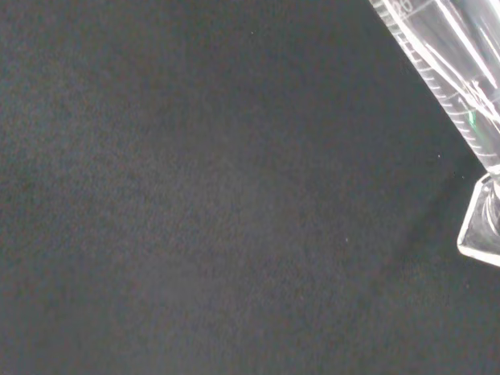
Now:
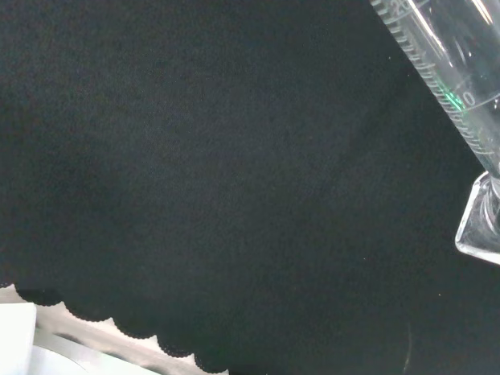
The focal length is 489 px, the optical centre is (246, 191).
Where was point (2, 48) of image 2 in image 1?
[35, 123]
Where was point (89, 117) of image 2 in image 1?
[108, 198]
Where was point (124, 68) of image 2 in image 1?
[149, 150]
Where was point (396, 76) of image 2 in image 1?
[447, 177]
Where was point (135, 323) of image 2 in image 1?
out of view
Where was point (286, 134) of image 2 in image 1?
[318, 234]
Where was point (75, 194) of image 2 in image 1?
[82, 282]
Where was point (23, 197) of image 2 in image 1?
[29, 280]
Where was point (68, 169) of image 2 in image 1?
[79, 253]
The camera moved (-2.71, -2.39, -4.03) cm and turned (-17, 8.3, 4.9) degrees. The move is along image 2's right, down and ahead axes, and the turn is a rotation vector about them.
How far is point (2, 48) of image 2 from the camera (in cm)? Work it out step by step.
Match in image 1: (35, 123)
Lens distortion: small
Corrected for the turn = (35, 123) rotated by (17, -8.3, -4.9) degrees = (-93, -23)
Disparity in x = -93 - 2 = -95 px
Pixels from centre = -93 - 246 = -339 px
Depth = (focal length * move right - pixels from centre * move ahead) / disparity = (489 * (-2.71) - (-339) * (-4.03)) / (-95) = (-1325.19 - 1366.17) / (-95) = -2691.36 / (-95) = 28.3 cm
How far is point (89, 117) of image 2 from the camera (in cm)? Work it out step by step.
Match in image 1: (108, 198)
Lens distortion: small
Corrected for the turn = (108, 198) rotated by (17, -8.3, -4.9) degrees = (15, 62)
Disparity in x = 15 - 89 = -74 px
Pixels from centre = 15 - 246 = -231 px
Depth = (focal length * move right - pixels from centre * move ahead) / disparity = (489 * (-2.71) - (-231) * (-4.03)) / (-74) = (-1325.19 - 930.93) / (-74) = -2256.12 / (-74) = 30.5 cm
